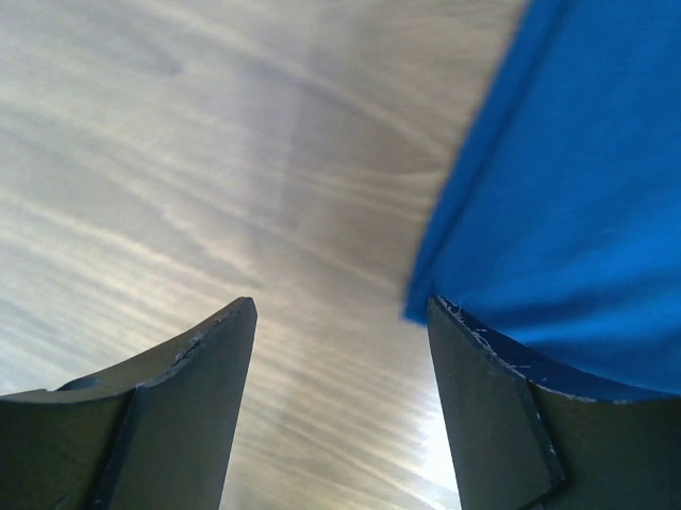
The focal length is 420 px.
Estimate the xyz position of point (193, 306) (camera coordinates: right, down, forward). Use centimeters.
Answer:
(-7.0, 2.7, 19.4)

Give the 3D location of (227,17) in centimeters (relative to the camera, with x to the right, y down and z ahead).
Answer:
(-3.7, -7.4, 13.3)

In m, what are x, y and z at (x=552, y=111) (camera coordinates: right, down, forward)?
(0.060, -0.040, 0.119)

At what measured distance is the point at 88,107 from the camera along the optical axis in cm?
16.2

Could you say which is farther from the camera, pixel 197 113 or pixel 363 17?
pixel 197 113

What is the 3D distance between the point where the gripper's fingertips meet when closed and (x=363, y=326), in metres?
0.028

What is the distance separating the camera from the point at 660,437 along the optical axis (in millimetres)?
45

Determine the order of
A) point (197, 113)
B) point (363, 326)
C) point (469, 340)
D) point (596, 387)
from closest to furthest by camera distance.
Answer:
point (596, 387)
point (469, 340)
point (197, 113)
point (363, 326)

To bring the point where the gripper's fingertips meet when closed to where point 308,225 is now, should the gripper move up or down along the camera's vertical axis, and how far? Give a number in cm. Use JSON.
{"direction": "up", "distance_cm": 2.7}

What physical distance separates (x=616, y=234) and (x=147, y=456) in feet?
0.452

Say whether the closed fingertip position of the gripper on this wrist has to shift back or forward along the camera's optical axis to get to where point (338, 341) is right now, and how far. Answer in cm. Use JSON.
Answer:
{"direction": "forward", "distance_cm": 3.0}

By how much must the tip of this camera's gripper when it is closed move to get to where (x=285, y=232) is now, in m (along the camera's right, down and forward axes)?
(-0.021, -0.025, 0.013)

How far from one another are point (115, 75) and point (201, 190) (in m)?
0.051

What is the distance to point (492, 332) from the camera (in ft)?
0.348

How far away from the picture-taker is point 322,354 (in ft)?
0.607

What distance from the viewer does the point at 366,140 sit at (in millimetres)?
138

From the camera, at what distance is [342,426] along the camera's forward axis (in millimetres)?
202

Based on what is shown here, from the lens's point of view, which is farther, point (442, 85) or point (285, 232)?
point (285, 232)

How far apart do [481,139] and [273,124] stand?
0.069 meters

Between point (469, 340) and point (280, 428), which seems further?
point (280, 428)

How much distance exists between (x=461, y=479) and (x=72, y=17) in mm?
197

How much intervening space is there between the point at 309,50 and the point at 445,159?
0.055 meters

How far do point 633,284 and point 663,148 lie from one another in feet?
0.142

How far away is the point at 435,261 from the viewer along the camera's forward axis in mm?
149

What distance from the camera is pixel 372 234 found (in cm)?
15.2

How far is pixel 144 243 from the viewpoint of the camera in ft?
0.610

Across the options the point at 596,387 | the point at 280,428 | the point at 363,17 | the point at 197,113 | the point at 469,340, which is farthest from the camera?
the point at 280,428
